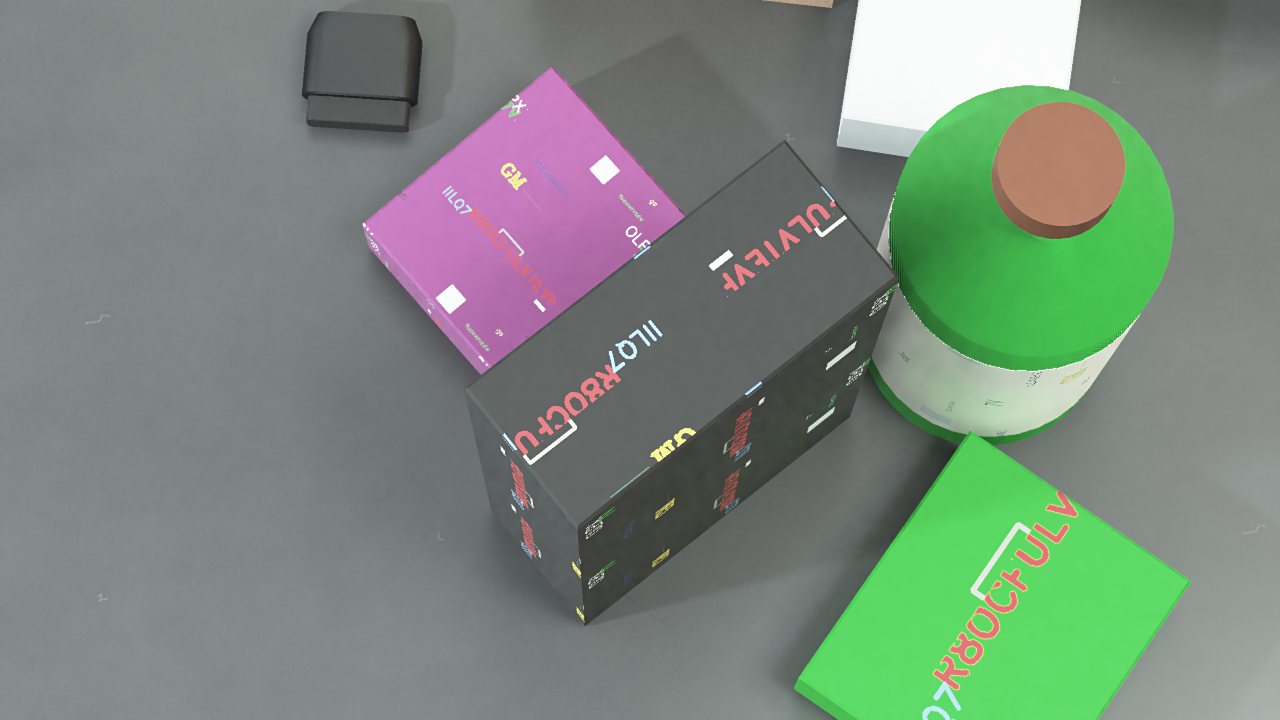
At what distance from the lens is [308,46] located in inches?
39.19

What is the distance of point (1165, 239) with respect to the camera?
86.2 centimetres

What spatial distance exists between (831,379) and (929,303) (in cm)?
3.7

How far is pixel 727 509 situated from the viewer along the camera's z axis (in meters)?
0.969

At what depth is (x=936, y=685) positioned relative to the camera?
94.1cm

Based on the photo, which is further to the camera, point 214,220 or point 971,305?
point 214,220

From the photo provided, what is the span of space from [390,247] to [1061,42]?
196 mm

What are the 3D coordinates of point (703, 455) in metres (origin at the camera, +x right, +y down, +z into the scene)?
(0.015, 0.023, 0.838)

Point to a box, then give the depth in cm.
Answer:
(519, 221), 96.4 cm

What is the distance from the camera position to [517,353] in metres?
0.805

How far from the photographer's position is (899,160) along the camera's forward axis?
999 millimetres

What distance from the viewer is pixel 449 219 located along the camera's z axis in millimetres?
964

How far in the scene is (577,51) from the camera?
3.298 ft

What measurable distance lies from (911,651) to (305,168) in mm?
223

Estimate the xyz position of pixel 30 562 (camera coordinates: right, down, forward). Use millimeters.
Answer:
(-171, 57, 975)

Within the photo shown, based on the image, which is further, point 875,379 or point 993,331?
point 875,379

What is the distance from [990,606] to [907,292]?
0.113 metres
